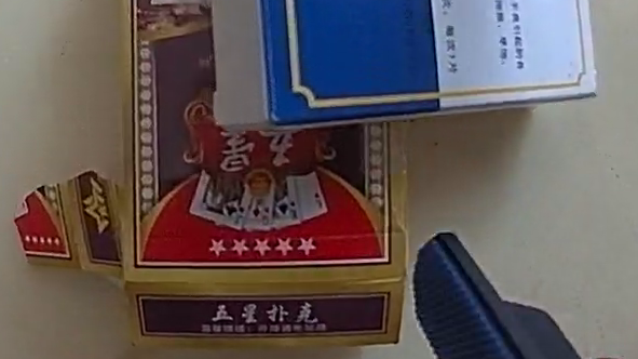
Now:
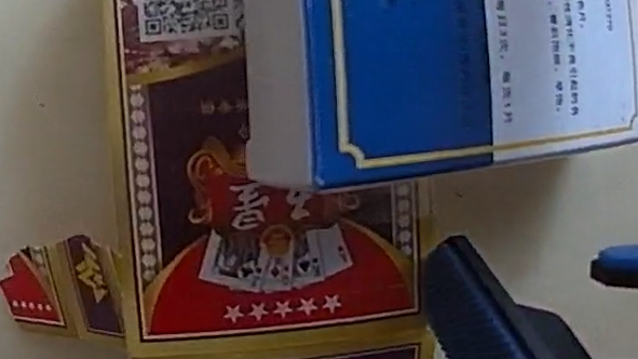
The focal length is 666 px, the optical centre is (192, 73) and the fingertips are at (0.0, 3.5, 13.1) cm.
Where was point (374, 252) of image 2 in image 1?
[347, 200]
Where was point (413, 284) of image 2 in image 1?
[384, 235]
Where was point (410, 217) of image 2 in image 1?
[382, 171]
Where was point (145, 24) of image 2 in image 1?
out of view
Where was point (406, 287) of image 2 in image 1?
[377, 237]
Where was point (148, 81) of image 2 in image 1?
[155, 37]
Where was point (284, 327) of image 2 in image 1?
[263, 263]
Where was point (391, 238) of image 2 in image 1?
[363, 189]
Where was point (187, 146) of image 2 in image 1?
[186, 95]
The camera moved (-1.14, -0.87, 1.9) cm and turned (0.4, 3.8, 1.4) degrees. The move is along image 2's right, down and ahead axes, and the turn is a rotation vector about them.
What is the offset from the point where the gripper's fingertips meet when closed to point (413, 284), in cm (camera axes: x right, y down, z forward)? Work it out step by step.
In image 1: (384, 235)
Lens distortion: too large to triangulate
Estimated depth ~ 11.7 cm
Right of the camera ~ 4.2 cm
Down from the camera ~ 4.0 cm
From the fingertips = (right, down, depth) - fingertips = (4.2, 4.0, 11.7) - (0.0, 3.5, 13.1) = (4.2, 0.5, -1.4) cm
If I closed now, would that point be between the fingertips? maybe
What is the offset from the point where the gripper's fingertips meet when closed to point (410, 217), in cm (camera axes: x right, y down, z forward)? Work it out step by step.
In image 1: (382, 171)
Lens distortion: too large to triangulate
Estimated depth ~ 11.8 cm
Right of the camera ~ 4.1 cm
Down from the camera ~ 2.7 cm
From the fingertips = (right, down, depth) - fingertips = (4.1, 2.7, 11.8) - (0.0, 3.5, 13.1) = (4.1, -0.8, -1.3) cm
If I closed now, would that point be between the fingertips? maybe
